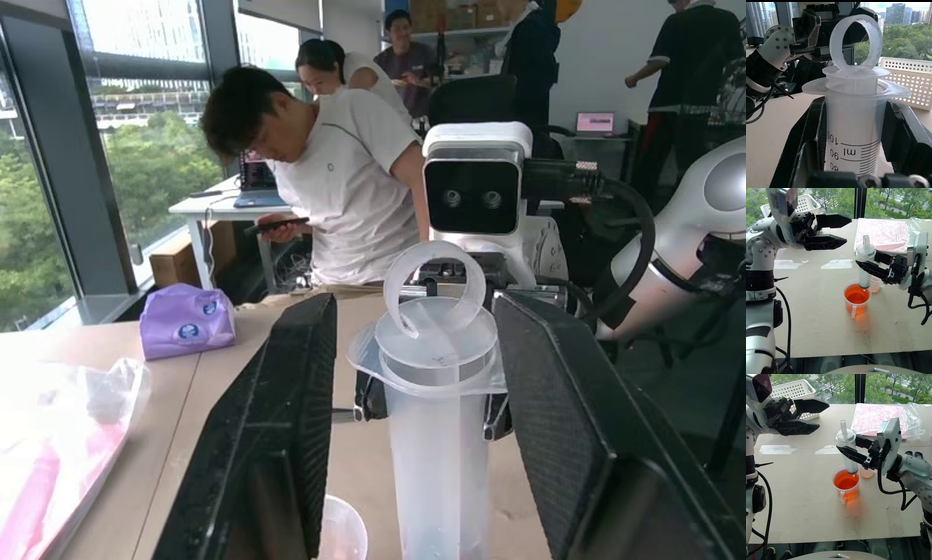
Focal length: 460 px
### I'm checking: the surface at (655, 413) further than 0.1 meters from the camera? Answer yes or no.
no

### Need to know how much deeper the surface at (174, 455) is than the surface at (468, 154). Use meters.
0.253 meters

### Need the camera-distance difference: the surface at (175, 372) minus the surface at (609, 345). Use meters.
0.196 meters

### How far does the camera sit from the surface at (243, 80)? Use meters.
0.941 meters

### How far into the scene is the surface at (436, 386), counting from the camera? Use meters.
0.148 meters

